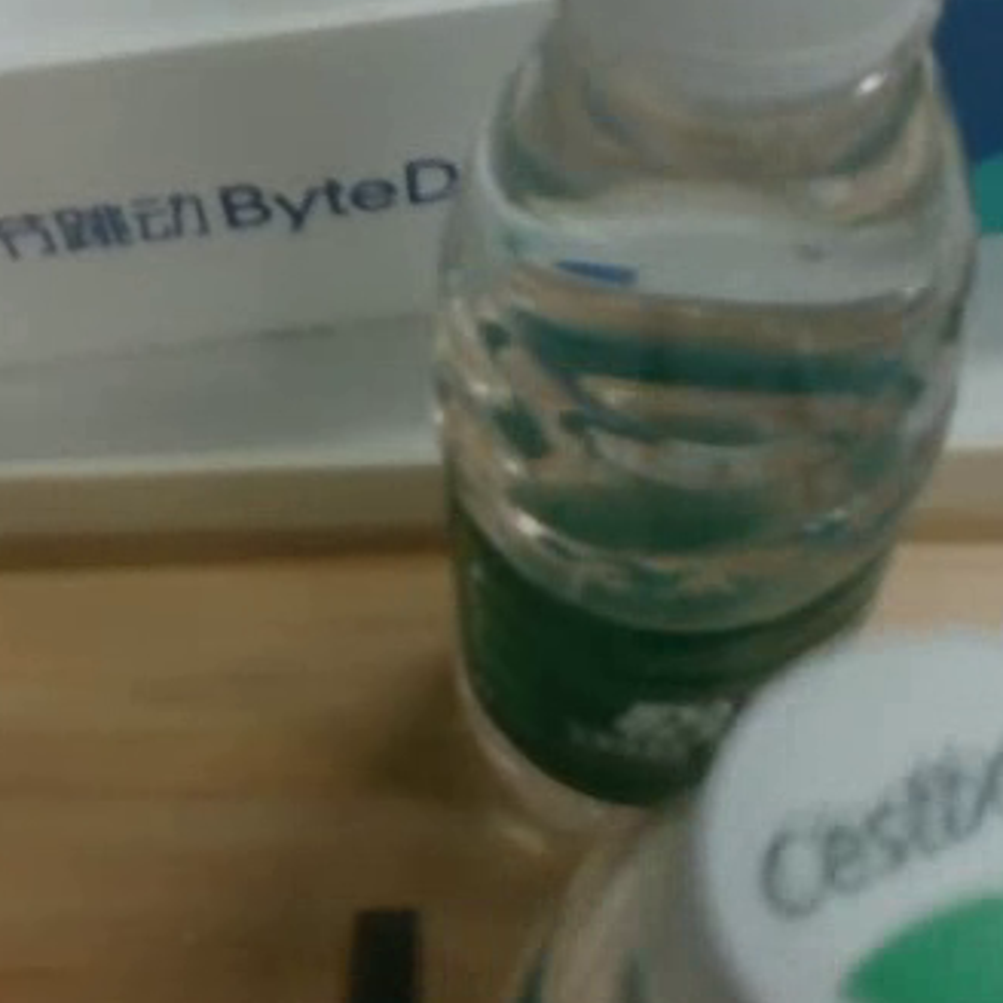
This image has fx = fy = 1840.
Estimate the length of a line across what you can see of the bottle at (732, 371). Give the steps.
Actual size ≈ 5.6 cm
Endpoints: (435, 371), (955, 371)
Size in the image = 955 - 435 = 520 px
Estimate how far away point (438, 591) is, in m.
0.320
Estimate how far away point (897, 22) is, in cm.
15.1
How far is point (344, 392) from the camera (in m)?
0.342
